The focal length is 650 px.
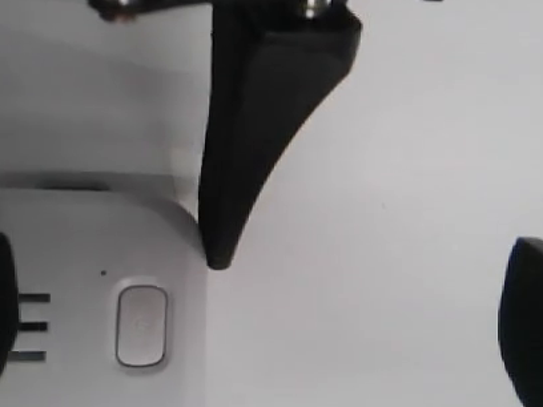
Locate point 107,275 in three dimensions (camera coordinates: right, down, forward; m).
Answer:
(-0.040, 0.017, 0.161)

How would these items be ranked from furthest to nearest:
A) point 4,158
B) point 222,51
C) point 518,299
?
1. point 4,158
2. point 222,51
3. point 518,299

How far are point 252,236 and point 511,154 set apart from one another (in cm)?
9.7

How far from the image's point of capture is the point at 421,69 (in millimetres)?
228

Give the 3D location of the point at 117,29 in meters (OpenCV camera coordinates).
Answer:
(-0.049, -0.055, 0.204)

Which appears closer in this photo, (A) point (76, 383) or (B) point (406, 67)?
(A) point (76, 383)

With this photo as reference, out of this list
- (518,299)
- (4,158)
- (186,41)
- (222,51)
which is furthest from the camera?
(186,41)

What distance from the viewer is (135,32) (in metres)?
0.20

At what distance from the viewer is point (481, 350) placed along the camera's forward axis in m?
0.21

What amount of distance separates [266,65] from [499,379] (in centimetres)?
13.6

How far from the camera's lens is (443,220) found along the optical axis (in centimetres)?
21.7

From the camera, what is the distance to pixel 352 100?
219 millimetres

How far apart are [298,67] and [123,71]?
91 millimetres

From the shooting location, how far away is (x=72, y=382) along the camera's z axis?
155mm

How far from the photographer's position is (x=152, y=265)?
0.17 m

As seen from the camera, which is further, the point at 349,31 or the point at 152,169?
the point at 152,169

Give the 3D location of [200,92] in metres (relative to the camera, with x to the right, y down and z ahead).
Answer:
(-0.023, -0.035, 0.206)

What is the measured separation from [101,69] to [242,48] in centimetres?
8.8

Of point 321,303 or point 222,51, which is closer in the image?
point 222,51

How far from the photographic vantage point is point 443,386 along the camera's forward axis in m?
0.21

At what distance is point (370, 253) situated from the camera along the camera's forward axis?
0.686 feet

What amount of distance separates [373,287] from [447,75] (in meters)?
0.08

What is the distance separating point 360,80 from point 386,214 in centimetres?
4.6
